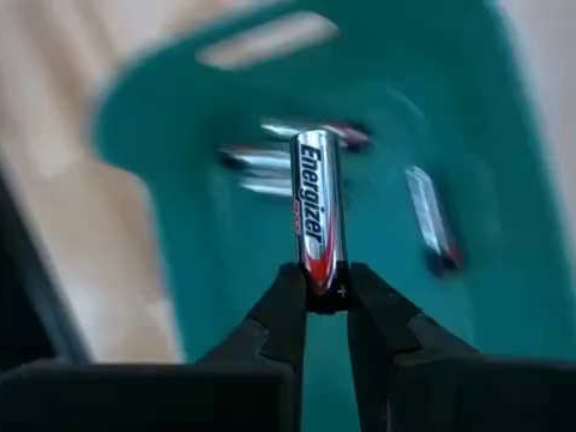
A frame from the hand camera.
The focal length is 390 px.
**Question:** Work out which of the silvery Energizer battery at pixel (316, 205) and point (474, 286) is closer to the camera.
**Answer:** silvery Energizer battery at pixel (316, 205)

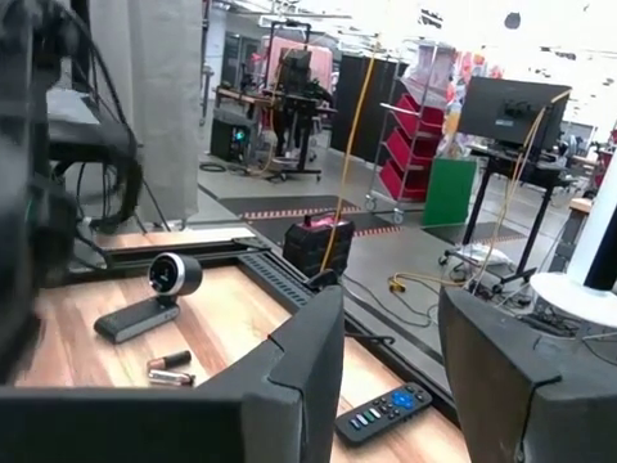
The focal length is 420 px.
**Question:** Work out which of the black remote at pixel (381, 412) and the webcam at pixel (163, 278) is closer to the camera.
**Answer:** black remote

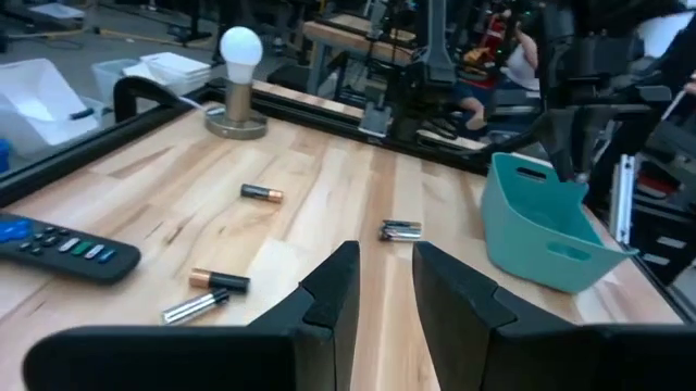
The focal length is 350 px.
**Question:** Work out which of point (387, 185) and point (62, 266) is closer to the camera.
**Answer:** point (62, 266)

